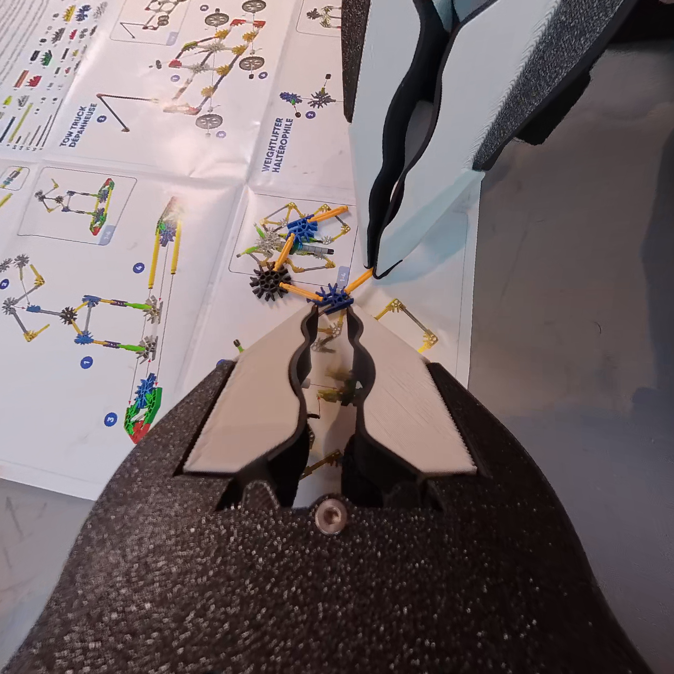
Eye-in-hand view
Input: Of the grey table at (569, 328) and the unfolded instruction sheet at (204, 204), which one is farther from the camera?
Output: unfolded instruction sheet
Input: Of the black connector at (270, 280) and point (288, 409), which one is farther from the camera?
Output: black connector at (270, 280)
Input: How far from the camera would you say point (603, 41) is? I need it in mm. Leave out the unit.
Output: 73
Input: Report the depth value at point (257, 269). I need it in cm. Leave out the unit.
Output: 16.5
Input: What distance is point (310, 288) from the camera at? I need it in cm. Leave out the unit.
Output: 16.1
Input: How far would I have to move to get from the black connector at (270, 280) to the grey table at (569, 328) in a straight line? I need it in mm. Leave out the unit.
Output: 161
